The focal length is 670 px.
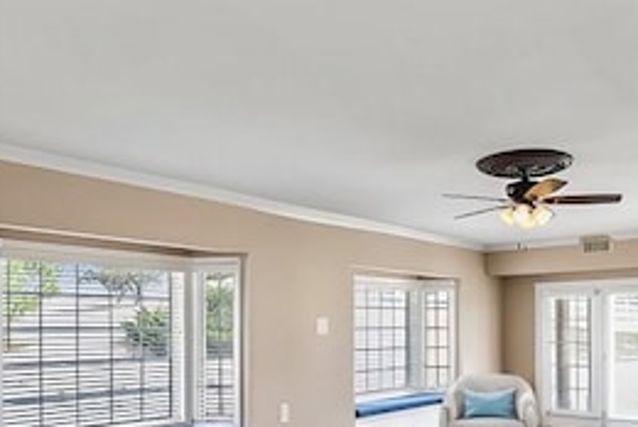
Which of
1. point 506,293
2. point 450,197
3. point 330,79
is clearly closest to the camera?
point 330,79

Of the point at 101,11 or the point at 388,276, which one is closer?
the point at 101,11

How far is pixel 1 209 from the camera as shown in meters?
4.21

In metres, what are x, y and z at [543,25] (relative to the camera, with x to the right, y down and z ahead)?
(0.80, -0.64, 2.41)

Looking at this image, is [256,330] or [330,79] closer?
[330,79]

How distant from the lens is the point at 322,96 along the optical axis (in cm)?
319

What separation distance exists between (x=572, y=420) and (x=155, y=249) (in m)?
5.34

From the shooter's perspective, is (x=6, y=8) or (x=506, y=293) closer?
(x=6, y=8)

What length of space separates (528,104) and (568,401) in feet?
18.7

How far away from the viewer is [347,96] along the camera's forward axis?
3178 millimetres

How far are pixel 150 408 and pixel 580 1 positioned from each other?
4308 mm

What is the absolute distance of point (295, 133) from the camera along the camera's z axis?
149 inches

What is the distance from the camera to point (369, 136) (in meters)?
3.77

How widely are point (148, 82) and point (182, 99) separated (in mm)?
228

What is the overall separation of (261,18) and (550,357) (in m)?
6.69

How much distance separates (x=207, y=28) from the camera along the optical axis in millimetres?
2572

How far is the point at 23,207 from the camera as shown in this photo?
14.1 ft

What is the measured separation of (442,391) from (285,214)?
3076 millimetres

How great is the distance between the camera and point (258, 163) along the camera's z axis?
445 centimetres

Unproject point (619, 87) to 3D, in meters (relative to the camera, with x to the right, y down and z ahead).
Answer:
(1.33, -0.54, 2.92)

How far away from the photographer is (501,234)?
7.29 m

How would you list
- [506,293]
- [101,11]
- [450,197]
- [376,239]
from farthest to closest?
[506,293] → [376,239] → [450,197] → [101,11]

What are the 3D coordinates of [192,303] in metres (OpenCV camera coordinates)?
(-0.99, 0.76, 5.48)
